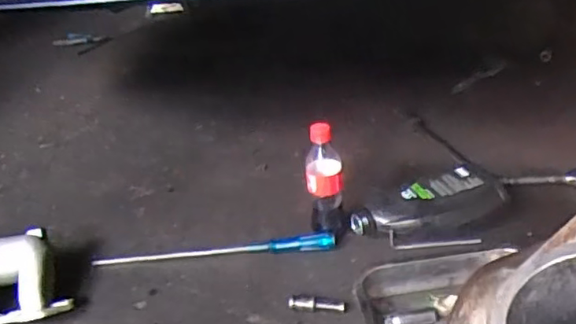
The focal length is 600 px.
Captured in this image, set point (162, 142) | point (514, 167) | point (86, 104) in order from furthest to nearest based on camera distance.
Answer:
1. point (86, 104)
2. point (162, 142)
3. point (514, 167)

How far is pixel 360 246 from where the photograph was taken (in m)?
0.922

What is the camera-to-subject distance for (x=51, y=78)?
1.737 meters

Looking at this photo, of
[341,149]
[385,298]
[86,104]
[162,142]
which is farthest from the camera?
[86,104]

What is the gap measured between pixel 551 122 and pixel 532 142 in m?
0.105

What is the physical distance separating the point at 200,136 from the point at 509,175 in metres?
0.649

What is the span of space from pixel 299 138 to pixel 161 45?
87.7 cm

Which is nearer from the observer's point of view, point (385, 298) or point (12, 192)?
point (385, 298)

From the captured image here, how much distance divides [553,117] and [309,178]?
659 millimetres

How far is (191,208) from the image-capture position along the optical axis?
109.4 cm

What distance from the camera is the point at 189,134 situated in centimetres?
132.9

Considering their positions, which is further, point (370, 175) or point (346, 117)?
point (346, 117)

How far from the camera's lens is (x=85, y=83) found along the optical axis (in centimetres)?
173.0

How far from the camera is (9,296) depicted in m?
0.877

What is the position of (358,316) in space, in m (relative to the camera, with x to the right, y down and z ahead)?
(0.095, 0.208, 0.801)

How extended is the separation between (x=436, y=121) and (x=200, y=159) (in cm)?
49.7

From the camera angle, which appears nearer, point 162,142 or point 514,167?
point 514,167

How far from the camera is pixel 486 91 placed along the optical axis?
4.386 feet

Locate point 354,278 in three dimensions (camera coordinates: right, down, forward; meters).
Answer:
(0.096, 0.169, 0.861)

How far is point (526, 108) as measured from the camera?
1307 millimetres

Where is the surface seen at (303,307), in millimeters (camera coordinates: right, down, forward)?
(21, 201, 820)

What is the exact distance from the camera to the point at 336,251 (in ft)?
3.030

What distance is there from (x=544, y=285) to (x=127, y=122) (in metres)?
1.345
